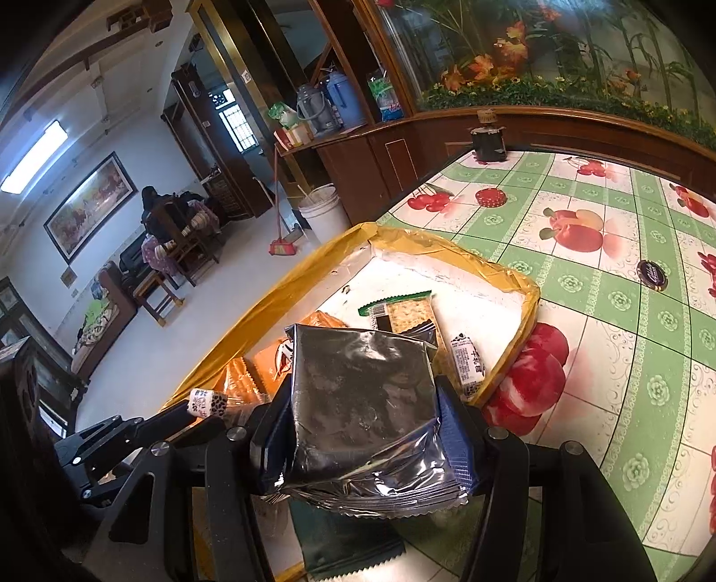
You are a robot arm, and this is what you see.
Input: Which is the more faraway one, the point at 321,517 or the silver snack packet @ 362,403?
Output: The point at 321,517.
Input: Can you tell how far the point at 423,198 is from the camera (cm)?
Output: Around 35.3 centimetres.
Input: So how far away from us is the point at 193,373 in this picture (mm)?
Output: Around 212 millimetres.
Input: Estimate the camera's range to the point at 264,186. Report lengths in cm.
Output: Around 325.3 centimetres.
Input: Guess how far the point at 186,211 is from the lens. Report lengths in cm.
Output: Around 254.0 centimetres.
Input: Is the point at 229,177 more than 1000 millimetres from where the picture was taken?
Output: Yes.
